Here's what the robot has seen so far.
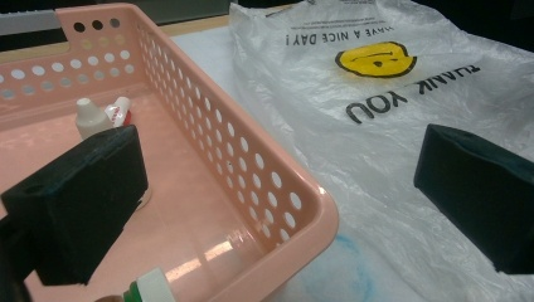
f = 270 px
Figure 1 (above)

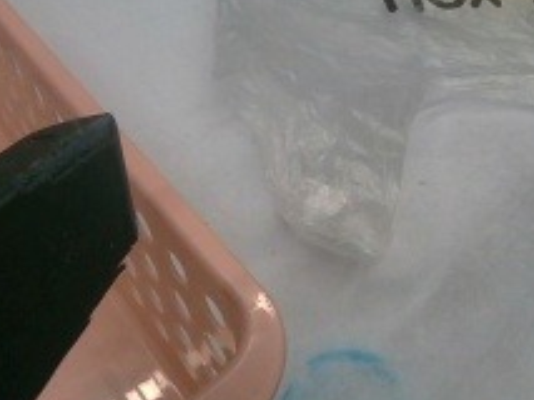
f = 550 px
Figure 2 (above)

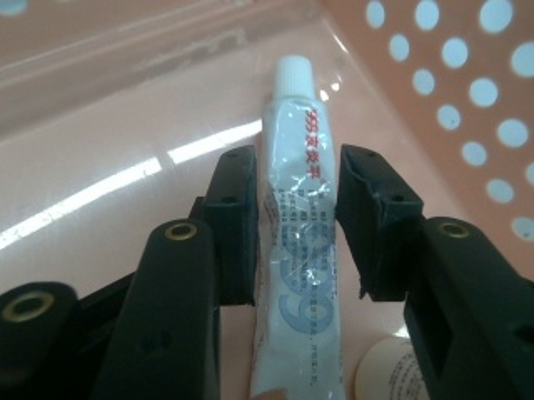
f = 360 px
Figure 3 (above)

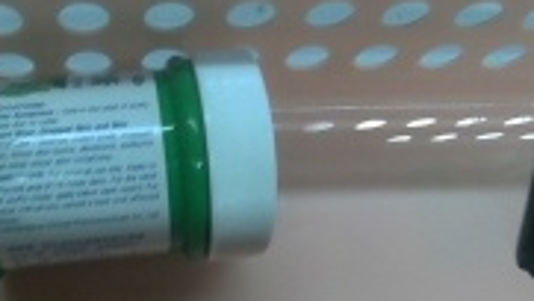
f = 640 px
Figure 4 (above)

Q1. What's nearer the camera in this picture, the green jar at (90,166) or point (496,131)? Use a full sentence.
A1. Comparing how far the green jar at (90,166) and point (496,131) are from the camera, the nearer is the green jar at (90,166).

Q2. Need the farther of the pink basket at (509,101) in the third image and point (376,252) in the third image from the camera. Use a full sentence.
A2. Of the pink basket at (509,101) in the third image and point (376,252) in the third image, the one farther from the camera is the pink basket at (509,101) in the third image.

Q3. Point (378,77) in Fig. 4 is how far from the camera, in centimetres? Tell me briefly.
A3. The scene depth at point (378,77) in Fig. 4 is 14.8 cm.

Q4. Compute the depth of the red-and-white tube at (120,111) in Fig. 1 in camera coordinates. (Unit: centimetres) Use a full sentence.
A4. From the lens, the red-and-white tube at (120,111) in Fig. 1 is about 24.4 cm away.

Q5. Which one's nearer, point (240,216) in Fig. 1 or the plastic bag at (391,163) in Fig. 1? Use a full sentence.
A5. Of the two, point (240,216) in Fig. 1 and the plastic bag at (391,163) in Fig. 1, the one nearest the camera is point (240,216) in Fig. 1.

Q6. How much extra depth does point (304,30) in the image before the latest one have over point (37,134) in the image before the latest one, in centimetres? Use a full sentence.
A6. The range offset of point (304,30) in the image before the latest one beyond point (37,134) in the image before the latest one is 2.9 cm.

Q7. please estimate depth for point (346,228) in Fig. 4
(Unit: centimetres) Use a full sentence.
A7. The distance from the camera to point (346,228) in Fig. 4 is 15.0 cm.

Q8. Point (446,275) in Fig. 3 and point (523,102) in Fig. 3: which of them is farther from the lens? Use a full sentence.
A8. Of point (446,275) in Fig. 3 and point (523,102) in Fig. 3, the one sitting further away is point (523,102) in Fig. 3.

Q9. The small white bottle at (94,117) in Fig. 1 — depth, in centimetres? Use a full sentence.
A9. In camera coordinates, the small white bottle at (94,117) in Fig. 1 has a depth of 14.5 cm.

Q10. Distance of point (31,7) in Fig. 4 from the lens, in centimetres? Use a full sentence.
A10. By my estimate, point (31,7) in Fig. 4 is 10.7 cm from the camera.

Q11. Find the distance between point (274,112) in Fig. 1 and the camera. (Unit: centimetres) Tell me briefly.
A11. The scene depth at point (274,112) in Fig. 1 is 28.6 cm.

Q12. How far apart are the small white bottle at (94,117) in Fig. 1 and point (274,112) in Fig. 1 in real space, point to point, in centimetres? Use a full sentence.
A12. The actual distance between the small white bottle at (94,117) in Fig. 1 and point (274,112) in Fig. 1 is close to 17.5 cm.

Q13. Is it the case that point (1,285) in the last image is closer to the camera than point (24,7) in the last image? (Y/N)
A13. N

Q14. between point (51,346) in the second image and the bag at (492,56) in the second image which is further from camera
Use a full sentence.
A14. Given point (51,346) in the second image and the bag at (492,56) in the second image, the farther one from the lens is the bag at (492,56) in the second image.

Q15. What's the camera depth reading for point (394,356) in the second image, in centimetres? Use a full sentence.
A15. The z-distance from the camera to point (394,356) in the second image is 18.7 cm.

